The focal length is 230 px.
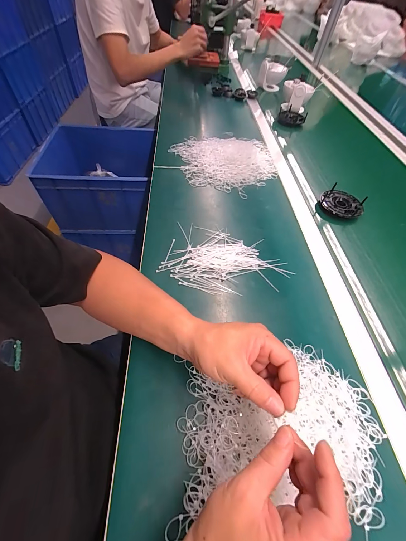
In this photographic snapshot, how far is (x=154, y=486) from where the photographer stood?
0.265 metres

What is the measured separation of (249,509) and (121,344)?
1.458 ft

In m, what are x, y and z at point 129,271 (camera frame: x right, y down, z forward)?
(-0.113, 0.001, 0.357)

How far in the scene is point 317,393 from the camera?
306 mm

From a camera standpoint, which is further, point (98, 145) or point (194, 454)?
point (98, 145)

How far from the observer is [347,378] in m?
0.339

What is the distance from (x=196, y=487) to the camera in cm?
25.8

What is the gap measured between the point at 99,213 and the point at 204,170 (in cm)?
57.8

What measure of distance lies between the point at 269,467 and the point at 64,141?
55.06 inches

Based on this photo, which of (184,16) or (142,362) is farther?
(184,16)

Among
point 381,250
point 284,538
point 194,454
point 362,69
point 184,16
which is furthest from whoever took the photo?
point 184,16

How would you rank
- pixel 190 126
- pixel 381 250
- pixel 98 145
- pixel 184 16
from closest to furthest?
1. pixel 381 250
2. pixel 190 126
3. pixel 98 145
4. pixel 184 16

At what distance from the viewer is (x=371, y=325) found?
404 mm

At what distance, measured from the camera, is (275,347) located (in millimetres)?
245

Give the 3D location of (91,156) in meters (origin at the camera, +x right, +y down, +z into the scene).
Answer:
(-0.560, -0.570, 1.167)

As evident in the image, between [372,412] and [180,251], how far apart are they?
1.270 feet

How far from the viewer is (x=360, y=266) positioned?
480 mm

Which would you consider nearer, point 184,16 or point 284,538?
point 284,538

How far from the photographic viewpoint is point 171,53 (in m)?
0.982

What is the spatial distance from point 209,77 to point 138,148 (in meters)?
0.517

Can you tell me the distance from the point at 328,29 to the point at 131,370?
2.101 metres

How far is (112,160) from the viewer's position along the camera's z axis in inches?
46.74

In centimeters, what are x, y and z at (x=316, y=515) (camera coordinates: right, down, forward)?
(7.8, 16.8, 15.9)
